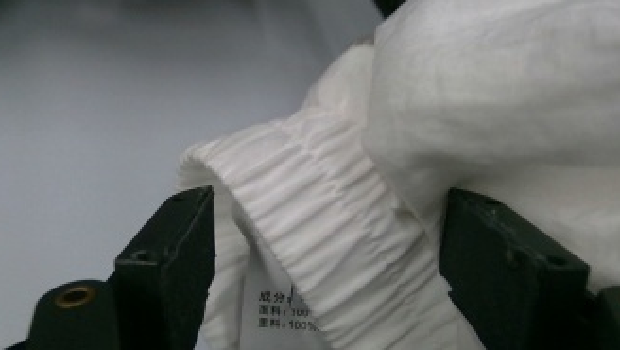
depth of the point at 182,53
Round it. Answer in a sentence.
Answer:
The estimated depth of the point at 182,53 from the camera is 18 cm.
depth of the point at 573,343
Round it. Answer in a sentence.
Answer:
The estimated depth of the point at 573,343 from the camera is 7 cm.
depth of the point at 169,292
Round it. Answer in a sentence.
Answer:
The estimated depth of the point at 169,292 from the camera is 7 cm.
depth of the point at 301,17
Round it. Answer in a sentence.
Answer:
The estimated depth of the point at 301,17 from the camera is 19 cm.
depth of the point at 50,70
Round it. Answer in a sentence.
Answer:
The estimated depth of the point at 50,70 from the camera is 17 cm.
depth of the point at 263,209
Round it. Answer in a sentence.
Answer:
The estimated depth of the point at 263,209 from the camera is 8 cm.
